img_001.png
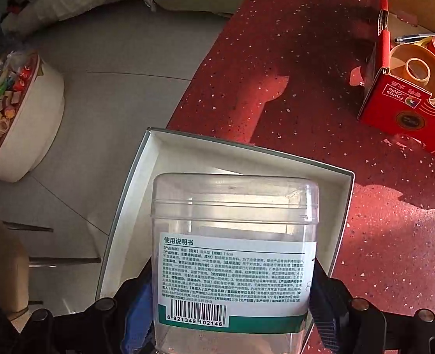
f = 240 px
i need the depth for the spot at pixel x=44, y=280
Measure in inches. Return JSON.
{"answer_in": 38.1}

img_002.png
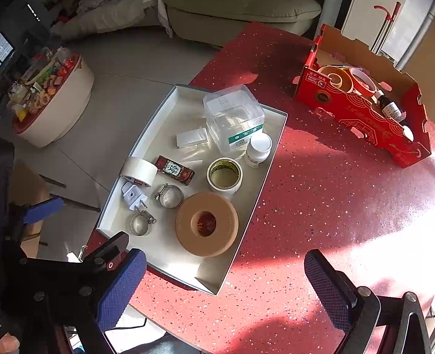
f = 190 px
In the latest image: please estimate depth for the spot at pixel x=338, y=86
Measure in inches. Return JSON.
{"answer_in": 12.1}

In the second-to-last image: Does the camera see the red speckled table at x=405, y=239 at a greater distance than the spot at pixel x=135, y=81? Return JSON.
{"answer": false}

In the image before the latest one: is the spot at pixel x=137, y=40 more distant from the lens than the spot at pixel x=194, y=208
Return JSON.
{"answer": true}

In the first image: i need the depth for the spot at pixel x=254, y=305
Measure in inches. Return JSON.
{"answer_in": 3.1}

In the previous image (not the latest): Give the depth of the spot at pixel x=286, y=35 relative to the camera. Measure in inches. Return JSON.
{"answer_in": 10.9}

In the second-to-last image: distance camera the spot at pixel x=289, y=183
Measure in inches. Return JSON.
{"answer_in": 3.4}

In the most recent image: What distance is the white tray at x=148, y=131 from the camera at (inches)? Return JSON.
{"answer_in": 12.1}

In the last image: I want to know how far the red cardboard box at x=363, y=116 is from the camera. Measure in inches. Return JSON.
{"answer_in": 9.9}

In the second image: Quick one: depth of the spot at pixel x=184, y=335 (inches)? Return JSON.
{"answer_in": 8.7}

